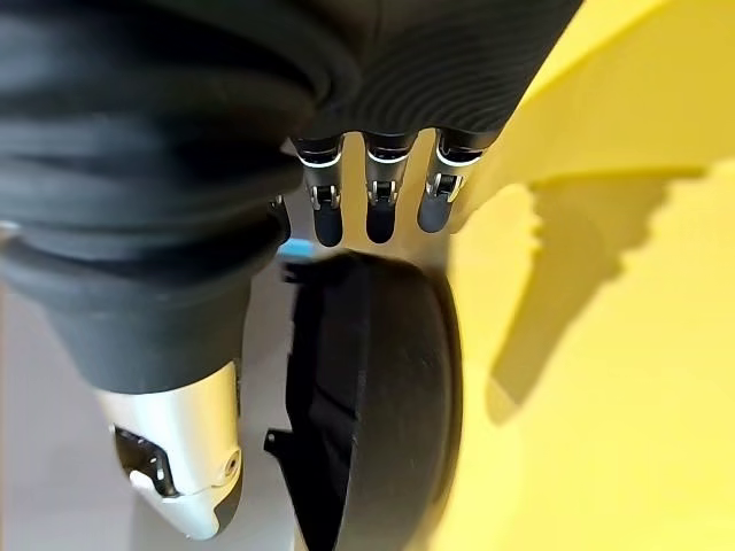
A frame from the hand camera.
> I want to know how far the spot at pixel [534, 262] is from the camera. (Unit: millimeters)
148 mm.
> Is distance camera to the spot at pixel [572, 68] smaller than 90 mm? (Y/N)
N.
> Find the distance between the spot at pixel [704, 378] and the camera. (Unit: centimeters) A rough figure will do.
10 cm.
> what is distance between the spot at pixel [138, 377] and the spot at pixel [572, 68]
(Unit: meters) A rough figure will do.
0.19 m.
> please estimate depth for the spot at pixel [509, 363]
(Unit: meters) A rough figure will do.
0.15 m.
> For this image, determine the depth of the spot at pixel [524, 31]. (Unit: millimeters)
64 mm.
